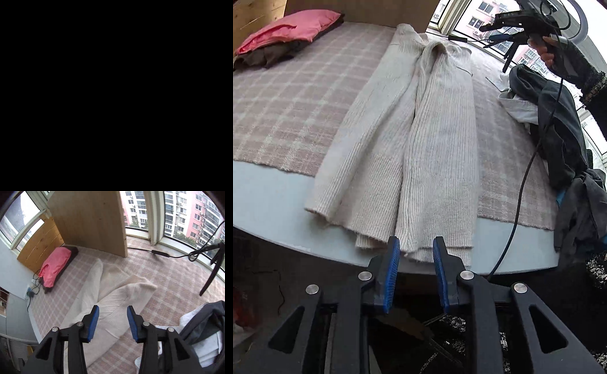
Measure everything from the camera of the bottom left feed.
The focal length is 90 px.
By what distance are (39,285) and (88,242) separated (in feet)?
1.488

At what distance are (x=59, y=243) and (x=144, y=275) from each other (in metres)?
0.694

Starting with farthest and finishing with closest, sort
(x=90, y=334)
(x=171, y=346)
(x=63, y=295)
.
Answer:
1. (x=63, y=295)
2. (x=90, y=334)
3. (x=171, y=346)

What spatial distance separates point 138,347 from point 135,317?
176 millimetres

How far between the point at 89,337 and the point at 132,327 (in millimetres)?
46

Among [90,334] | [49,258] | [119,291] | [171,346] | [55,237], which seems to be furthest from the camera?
[55,237]

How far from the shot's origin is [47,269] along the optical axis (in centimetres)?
37.9

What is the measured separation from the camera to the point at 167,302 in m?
0.212

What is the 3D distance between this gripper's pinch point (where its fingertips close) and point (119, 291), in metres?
0.141

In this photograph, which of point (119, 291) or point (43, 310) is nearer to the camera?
point (119, 291)

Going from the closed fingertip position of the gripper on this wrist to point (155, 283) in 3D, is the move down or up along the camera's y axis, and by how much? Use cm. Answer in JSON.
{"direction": "up", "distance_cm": 3.9}

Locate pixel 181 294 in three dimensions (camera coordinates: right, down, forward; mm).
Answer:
(212, 30, 204)

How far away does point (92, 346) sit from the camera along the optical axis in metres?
0.219

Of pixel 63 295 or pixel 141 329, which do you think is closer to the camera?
pixel 141 329

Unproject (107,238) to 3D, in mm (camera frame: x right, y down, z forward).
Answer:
(-19, -176, 294)

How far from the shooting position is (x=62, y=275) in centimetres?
39.1

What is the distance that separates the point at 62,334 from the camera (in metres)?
0.063

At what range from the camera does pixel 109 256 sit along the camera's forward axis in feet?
1.119

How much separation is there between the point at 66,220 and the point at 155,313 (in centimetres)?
57.0

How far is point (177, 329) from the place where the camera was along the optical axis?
0.164 meters

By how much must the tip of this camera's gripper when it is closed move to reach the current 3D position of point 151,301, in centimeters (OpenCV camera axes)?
(11.1, 1.2, 10.0)

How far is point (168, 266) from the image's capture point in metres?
0.251

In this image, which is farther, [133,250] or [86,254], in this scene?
[86,254]

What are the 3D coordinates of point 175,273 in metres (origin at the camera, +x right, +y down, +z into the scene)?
(0.214, -0.039, 0.234)

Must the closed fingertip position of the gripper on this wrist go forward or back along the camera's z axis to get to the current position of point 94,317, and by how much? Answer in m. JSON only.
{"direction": "back", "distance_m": 0.039}

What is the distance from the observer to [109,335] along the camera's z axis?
0.732 feet

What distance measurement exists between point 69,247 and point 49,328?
0.425 metres
